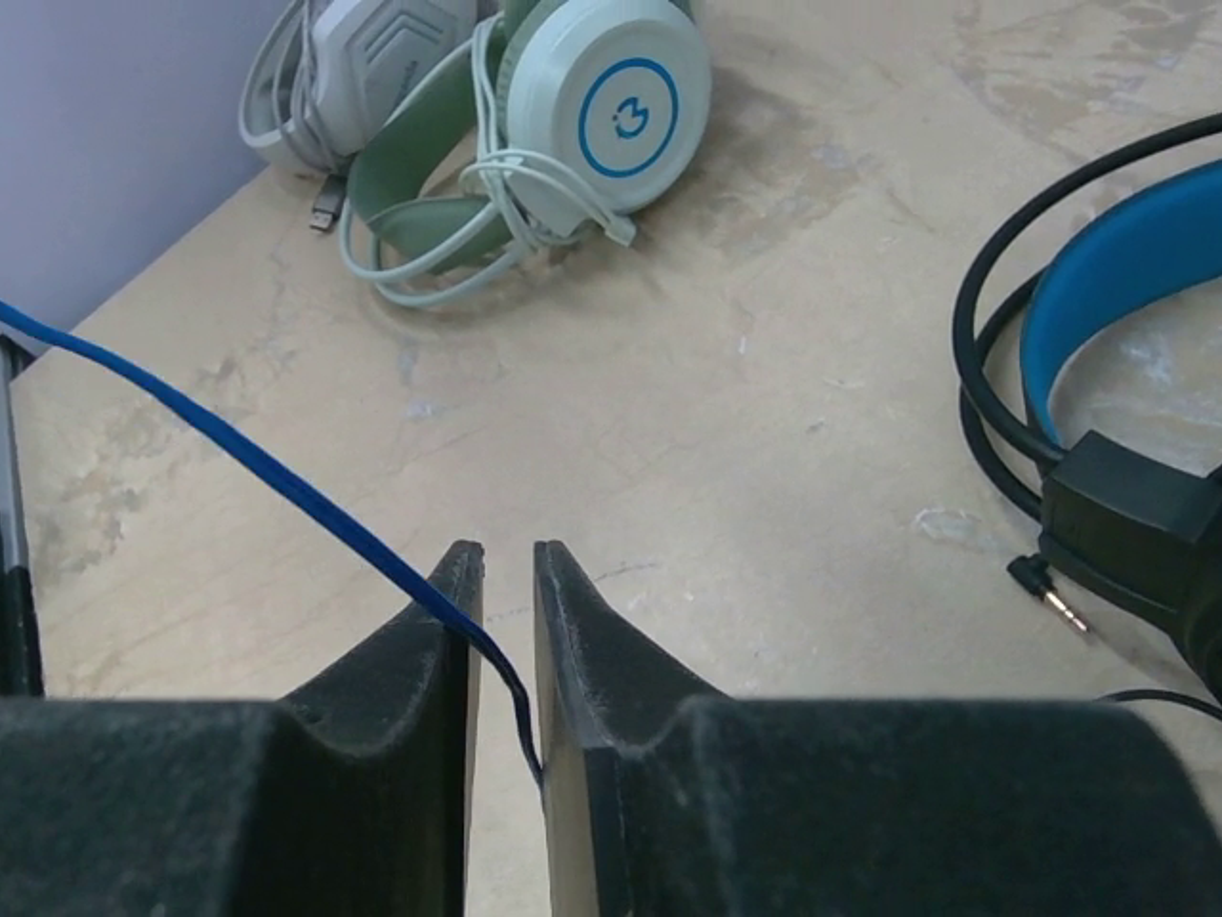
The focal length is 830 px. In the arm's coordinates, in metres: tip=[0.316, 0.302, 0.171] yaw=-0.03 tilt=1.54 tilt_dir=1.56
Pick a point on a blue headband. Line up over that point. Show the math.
Blue headband: pixel (1217, 220)
Where the gripper would land: (726, 785)
Gap right in the picture ≈ 0.188 m
Gap up in the picture ≈ 0.142 m
Picture right, in the arm's axes = (cos(yaw), sin(yaw)) = (cos(-0.03), sin(-0.03)) = (1.000, -0.030)
Picture up, in the arm's axes = (-sin(yaw), cos(yaw)) = (0.030, 1.000)
Move = gap right × picture right + gap up × picture up = 0.188 × (1.000, -0.030) + 0.142 × (0.030, 1.000) = (0.192, 0.136) m
Target = tip + move = (0.316, 0.302) + (0.192, 0.136) = (0.508, 0.438) m
Length of the move = √(0.192² + 0.136²) = 0.235 m
Lined up already (within 0.02 m)? 0.235 ≥ 0.02, so no
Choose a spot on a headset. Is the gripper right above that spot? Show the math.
Headset: pixel (575, 81)
Where the gripper would land: (726, 785)
Gap right in the picture ≈ 0.001 m
Gap up in the picture ≈ 0.264 m
Picture right, in the arm's axes = (cos(yaw), sin(yaw)) = (cos(-0.03), sin(-0.03)) = (1.000, -0.030)
Picture up, in the arm's axes = (-sin(yaw), cos(yaw)) = (0.030, 1.000)
Move = gap right × picture right + gap up × picture up = 0.001 × (1.000, -0.030) + 0.264 × (0.030, 1.000) = (0.009, 0.264) m
Target = tip + move = (0.316, 0.302) + (0.009, 0.264) = (0.325, 0.566) m
Length of the move = √(0.009² + 0.264²) = 0.264 m
Lined up (within 0.02 m)? 0.264 ≥ 0.02, so no
